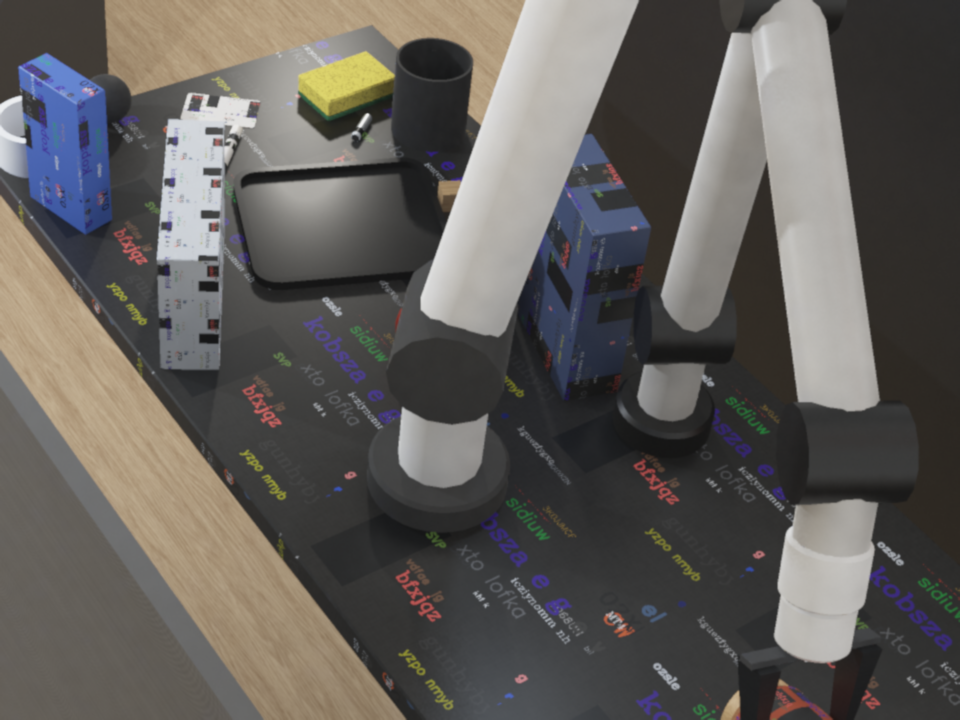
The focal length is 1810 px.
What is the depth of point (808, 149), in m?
1.35
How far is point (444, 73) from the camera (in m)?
2.13
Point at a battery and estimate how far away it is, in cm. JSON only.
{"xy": [361, 127], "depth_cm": 211.3}
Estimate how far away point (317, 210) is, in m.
2.00
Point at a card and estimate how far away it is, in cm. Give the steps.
Pixel: (221, 110)
Edges: (184, 106), (256, 114)
Apparent size = sqrt((256 - 184)^2 + (114 - 106)^2) = 72 px
Real size ≈ 8.4 cm
Depth = focal length * real size / apparent size = 1810 * 8.4 / 72 = 211.2 cm
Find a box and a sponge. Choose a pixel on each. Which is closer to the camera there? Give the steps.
Box: at (586, 278), depth ≈ 171.4 cm
Sponge: at (346, 86), depth ≈ 213.8 cm
Comparison: 171.4 < 213.8
Answer: box
